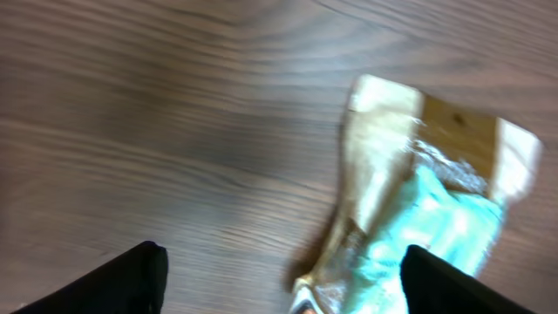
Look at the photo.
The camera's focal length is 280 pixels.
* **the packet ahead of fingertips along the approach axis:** 120 millimetres
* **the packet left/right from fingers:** Right 99 millimetres
